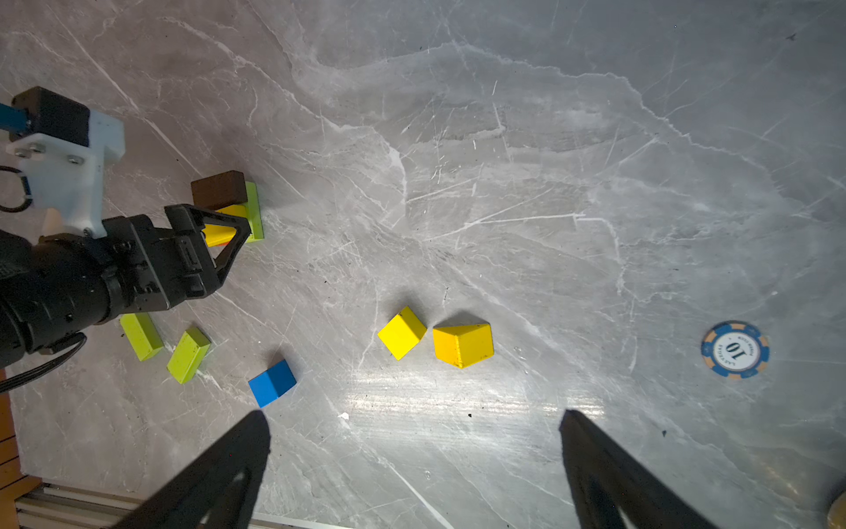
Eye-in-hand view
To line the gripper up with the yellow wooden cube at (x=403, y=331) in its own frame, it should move 0.2 in to the left and 3.5 in down.
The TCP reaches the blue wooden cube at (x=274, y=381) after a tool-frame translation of 5.7 in to the left, 6.5 in down and 6.5 in forward.
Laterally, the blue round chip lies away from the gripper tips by 9.7 in to the right.
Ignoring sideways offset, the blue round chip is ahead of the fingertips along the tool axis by 4.2 in.
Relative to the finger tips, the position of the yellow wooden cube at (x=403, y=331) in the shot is higher.
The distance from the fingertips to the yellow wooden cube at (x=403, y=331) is 6.8 in.
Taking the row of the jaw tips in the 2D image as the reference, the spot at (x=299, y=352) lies above it.
